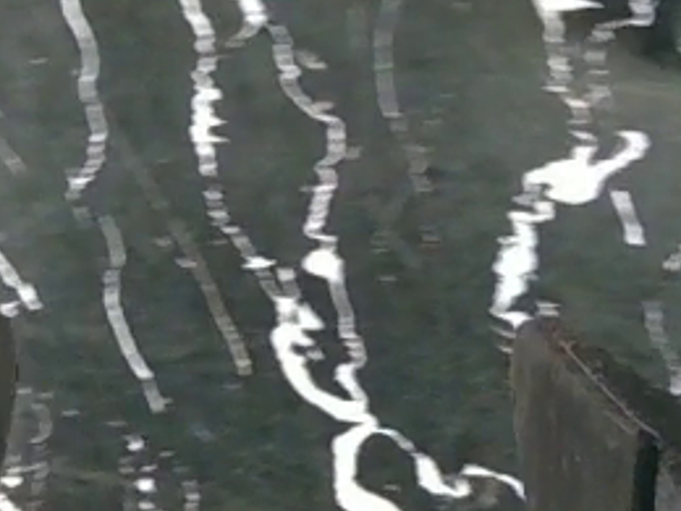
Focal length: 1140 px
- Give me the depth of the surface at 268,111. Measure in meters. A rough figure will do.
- I'd estimate 0.22 meters.
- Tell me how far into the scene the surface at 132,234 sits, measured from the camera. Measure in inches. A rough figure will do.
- I'd estimate 10 inches.
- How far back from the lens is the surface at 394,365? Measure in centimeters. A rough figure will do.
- Close to 25 centimeters.
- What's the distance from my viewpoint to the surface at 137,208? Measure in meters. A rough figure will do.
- I'd say 0.25 meters.
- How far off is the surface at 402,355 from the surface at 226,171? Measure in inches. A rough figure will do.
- Straight line: 2 inches.
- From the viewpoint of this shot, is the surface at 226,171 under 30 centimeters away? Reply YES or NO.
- YES
